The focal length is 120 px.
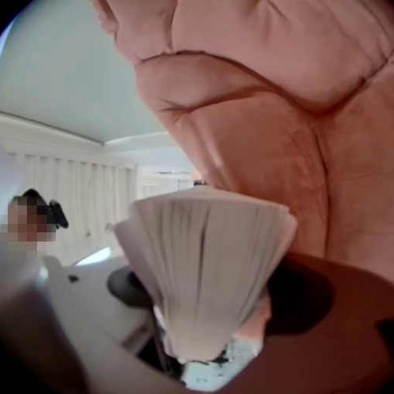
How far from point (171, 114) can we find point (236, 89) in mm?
121

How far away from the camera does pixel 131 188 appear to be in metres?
2.750

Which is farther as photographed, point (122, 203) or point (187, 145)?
point (122, 203)

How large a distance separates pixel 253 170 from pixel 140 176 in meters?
3.140

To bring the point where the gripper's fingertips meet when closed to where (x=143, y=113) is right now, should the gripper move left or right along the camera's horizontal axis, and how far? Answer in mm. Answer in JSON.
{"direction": "left", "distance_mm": 560}

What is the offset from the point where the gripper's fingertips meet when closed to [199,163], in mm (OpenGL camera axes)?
(-6, 93, -36)

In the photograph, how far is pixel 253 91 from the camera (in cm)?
10.8

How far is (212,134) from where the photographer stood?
0.402 ft

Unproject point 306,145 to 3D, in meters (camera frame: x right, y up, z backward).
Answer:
(0.105, 0.050, -0.075)

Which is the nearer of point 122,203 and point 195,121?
point 195,121

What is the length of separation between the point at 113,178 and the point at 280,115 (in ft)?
9.576

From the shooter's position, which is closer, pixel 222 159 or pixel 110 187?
pixel 222 159

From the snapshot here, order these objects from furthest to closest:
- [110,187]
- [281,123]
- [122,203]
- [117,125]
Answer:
[122,203], [110,187], [117,125], [281,123]

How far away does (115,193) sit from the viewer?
7.747ft

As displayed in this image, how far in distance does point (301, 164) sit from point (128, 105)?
1280 millimetres

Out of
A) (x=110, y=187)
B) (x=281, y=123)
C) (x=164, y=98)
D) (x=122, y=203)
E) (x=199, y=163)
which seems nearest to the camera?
(x=281, y=123)

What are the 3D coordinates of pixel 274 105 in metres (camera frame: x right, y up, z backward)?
(0.083, 0.104, -0.090)

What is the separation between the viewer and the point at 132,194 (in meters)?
2.759

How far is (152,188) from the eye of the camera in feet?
27.094

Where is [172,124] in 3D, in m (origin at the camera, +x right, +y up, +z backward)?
(-0.047, 0.131, -0.188)

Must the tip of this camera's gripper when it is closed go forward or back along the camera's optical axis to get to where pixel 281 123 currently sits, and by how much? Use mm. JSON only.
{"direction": "back", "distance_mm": 22}

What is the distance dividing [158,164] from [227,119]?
2689mm

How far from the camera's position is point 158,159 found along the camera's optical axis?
2.015 m

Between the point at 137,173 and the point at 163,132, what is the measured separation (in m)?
1.699

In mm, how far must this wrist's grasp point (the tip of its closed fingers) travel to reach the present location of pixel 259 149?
110

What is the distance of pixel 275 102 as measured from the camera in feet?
0.293

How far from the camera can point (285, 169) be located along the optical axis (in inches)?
3.31
